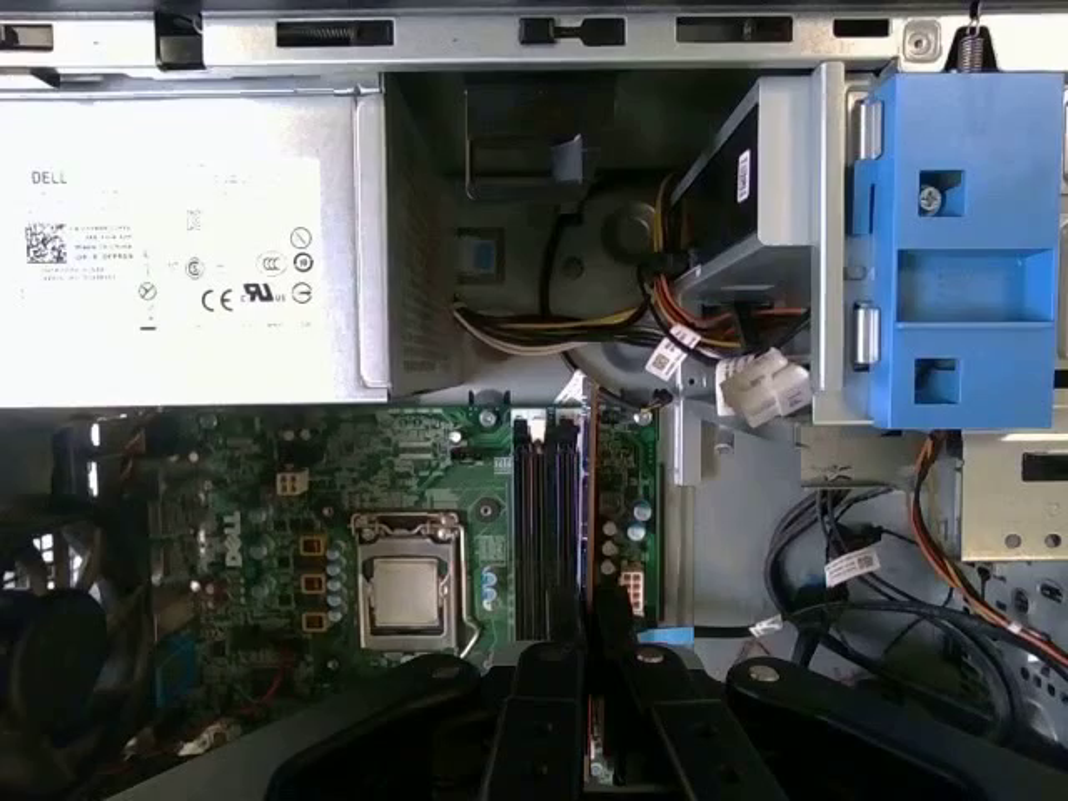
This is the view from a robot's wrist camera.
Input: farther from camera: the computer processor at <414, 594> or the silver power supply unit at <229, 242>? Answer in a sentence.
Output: As for the computer processor at <414, 594> and the silver power supply unit at <229, 242>, the farther away is the computer processor.
